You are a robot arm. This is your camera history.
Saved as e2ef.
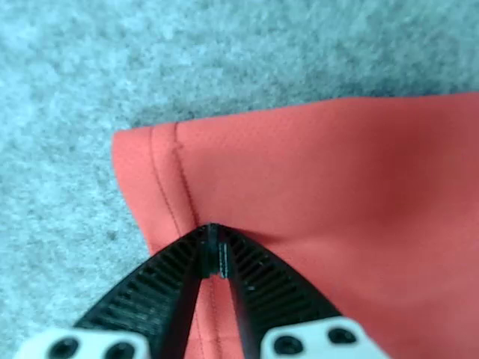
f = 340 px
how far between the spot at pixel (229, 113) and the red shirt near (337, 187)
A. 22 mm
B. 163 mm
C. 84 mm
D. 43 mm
D

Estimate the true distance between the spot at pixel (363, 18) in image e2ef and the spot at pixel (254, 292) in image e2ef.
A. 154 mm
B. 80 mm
B

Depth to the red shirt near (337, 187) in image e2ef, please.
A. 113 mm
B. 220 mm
A

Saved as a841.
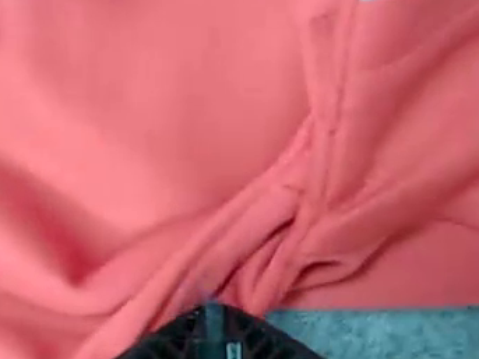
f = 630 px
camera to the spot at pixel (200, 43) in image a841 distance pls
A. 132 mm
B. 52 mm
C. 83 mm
A

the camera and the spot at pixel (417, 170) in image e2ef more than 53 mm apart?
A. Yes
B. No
A

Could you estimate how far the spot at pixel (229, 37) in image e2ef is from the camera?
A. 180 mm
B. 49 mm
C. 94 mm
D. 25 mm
C

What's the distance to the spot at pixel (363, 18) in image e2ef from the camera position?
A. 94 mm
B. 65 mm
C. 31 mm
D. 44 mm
A

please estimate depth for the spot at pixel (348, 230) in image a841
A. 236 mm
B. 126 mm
B

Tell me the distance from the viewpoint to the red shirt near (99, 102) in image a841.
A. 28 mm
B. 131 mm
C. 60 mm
B

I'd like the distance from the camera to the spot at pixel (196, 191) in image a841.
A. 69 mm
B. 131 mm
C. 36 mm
B

